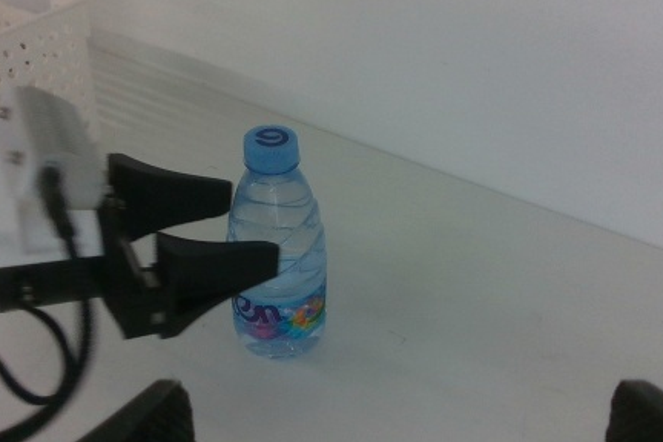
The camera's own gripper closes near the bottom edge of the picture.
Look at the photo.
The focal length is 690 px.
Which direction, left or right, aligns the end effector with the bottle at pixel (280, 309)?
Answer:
Left
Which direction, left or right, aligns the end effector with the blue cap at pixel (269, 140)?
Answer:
Left
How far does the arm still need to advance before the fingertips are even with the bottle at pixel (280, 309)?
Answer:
Approximately 0.298 m
